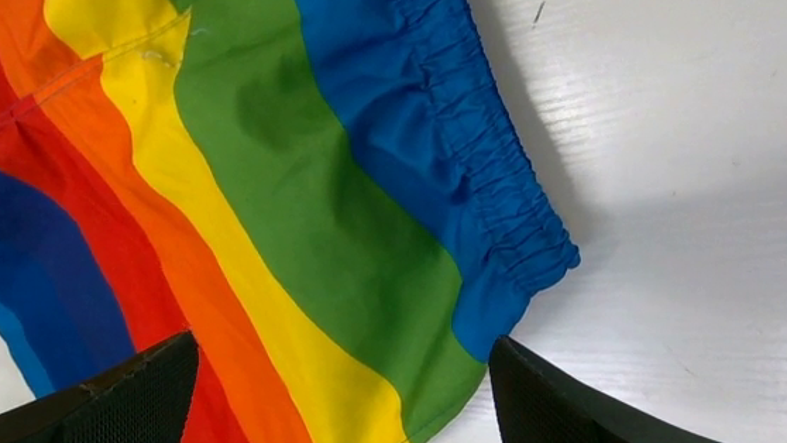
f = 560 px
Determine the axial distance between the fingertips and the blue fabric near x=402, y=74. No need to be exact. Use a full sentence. In the pointing direction, the distance still to close between the jaws and the blue fabric near x=402, y=74 is 5 inches.
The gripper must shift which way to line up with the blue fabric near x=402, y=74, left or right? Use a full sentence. Compared with the jaws, the blue fabric near x=402, y=74 is off to the right.
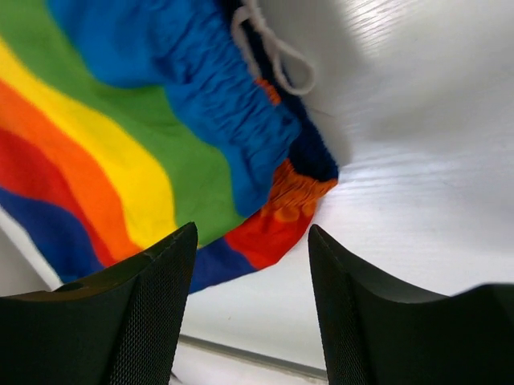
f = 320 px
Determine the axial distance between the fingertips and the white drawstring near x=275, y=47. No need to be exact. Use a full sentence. In the pointing direction, the distance still to close between the jaws and the white drawstring near x=275, y=47 is 3 inches.
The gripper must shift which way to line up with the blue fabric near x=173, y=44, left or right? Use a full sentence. Compared with the jaws, the blue fabric near x=173, y=44 is off to the left.
